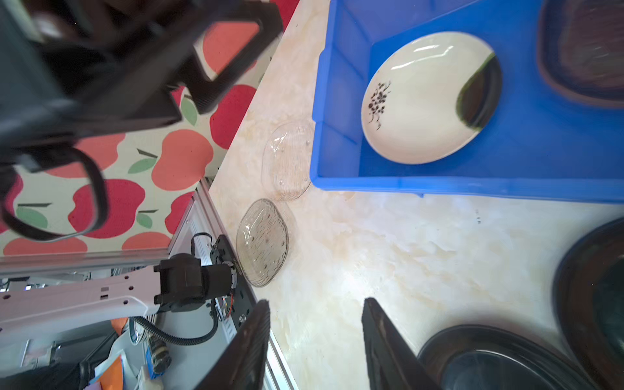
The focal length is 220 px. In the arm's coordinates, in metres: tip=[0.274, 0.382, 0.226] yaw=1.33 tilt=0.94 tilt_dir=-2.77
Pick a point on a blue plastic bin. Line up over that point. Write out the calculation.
Blue plastic bin: at (547, 150)
Spot straight below the gripper: (424, 270)
Error right in the image: about 0.120 m
Error up in the image: about 0.106 m
Image right, in the arm's axes = (cos(yaw), sin(yaw)) = (cos(1.33), sin(1.33)) = (0.238, 0.971)
Image up, in the arm's axes = (-sin(yaw), cos(yaw)) = (-0.971, 0.238)
Move = error right * image right + error up * image up = 0.120 * (0.238, 0.971) + 0.106 * (-0.971, 0.238) = (-0.074, 0.142) m
Target = tip + move = (0.274, 0.382) + (-0.074, 0.142) = (0.200, 0.524) m
Distance to move = sqrt((-0.074)^2 + 0.142^2) = 0.160 m
Lined up before moving (within 0.02 m)? 0.160 >= 0.02, so no
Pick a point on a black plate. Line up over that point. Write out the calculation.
Black plate: at (473, 356)
Spot straight below the gripper: (424, 270)
Error right in the image: about 0.037 m
Error up in the image: about -0.072 m
Image right, in the arm's axes = (cos(yaw), sin(yaw)) = (cos(1.33), sin(1.33)) = (0.238, 0.971)
Image up, in the arm's axes = (-sin(yaw), cos(yaw)) = (-0.971, 0.238)
Move = error right * image right + error up * image up = 0.037 * (0.238, 0.971) + (-0.072) * (-0.971, 0.238) = (0.079, 0.019) m
Target = tip + move = (0.274, 0.382) + (0.079, 0.019) = (0.353, 0.401) m
Distance to move = sqrt(0.079^2 + 0.019^2) = 0.081 m
Lined up before moving (within 0.02 m)? 0.081 >= 0.02, so no
